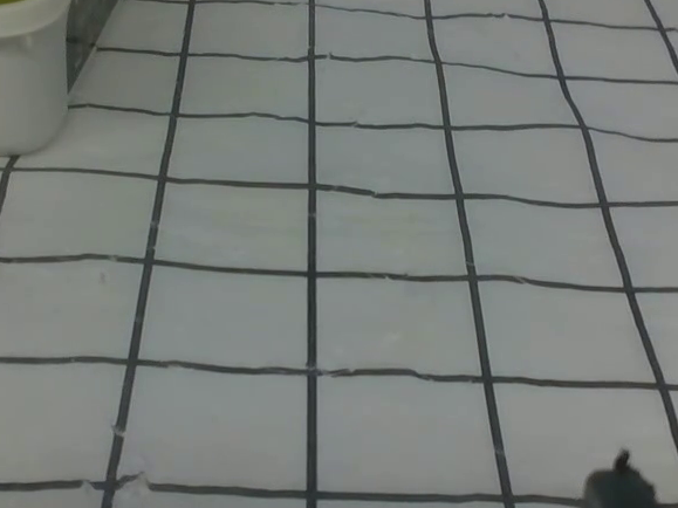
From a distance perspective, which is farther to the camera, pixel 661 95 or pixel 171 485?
pixel 661 95

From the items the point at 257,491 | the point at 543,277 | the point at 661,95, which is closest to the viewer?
the point at 257,491

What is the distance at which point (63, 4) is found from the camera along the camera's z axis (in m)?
0.385

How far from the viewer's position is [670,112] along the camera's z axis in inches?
18.13

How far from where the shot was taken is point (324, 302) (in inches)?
14.13

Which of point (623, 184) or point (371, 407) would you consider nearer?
point (371, 407)

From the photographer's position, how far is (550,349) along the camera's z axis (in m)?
0.345

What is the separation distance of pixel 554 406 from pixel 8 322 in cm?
17.7

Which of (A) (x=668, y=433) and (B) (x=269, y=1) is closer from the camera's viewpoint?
(A) (x=668, y=433)

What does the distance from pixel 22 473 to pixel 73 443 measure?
0.017 m

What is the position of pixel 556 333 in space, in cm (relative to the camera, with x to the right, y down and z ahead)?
(7.2, 2.6, 35.1)

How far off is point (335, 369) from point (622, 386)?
0.090 meters

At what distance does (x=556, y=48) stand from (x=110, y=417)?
287mm

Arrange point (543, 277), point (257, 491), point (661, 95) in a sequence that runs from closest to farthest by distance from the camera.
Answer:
point (257, 491)
point (543, 277)
point (661, 95)

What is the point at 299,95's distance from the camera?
0.458m

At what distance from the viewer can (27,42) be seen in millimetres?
383

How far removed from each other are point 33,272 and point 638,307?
20.8 cm

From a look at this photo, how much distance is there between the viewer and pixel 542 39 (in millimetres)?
503

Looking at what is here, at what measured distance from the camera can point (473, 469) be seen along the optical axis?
306 mm

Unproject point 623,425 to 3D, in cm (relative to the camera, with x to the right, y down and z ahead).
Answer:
(8.6, 5.2, 32.2)

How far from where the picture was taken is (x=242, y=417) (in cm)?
31.8

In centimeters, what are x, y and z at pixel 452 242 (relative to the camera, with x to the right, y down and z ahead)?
(4.1, -0.4, 38.5)

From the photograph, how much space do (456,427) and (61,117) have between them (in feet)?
0.687
